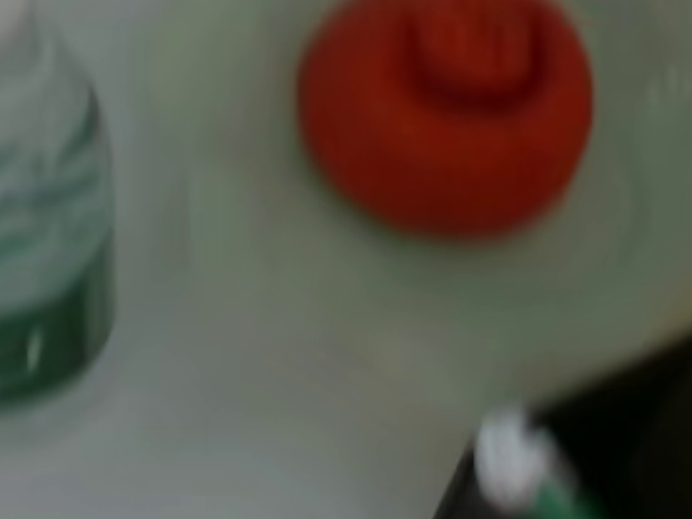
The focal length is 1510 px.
[request] How far from the camera would you say the glue stick seen at (550, 512) is? Roughly is fine. Answer in a sentence.
[reply] That's 32 centimetres.
[request] How far away does the point at (547, 134) sit from the point where this was shot? Roughly is fine. Tell me briefly.
[reply] About 42 centimetres.
[request] How far is the point at (1, 402) from where the picture was taken? Roughly is fine. Tell me briefly.
[reply] Approximately 38 centimetres.
[request] From this vantage point, how far off is the point at (337, 437)? Roughly is fine. Tell me briefly.
[reply] Maybe 41 centimetres.
[request] More than 20 centimetres between the camera and the point at (339, 422)?
[reply] yes
[request] The point at (339, 144): more than 100 centimetres from the lens or not?
[reply] no
[request] I'd like the distance from the camera to the point at (492, 299). Roughly is fine. Answer in a sentence.
[reply] I'd say 44 centimetres.
[request] Estimate depth: the point at (262, 505). Roughly is fine. Answer in a sentence.
[reply] It's 40 centimetres away.
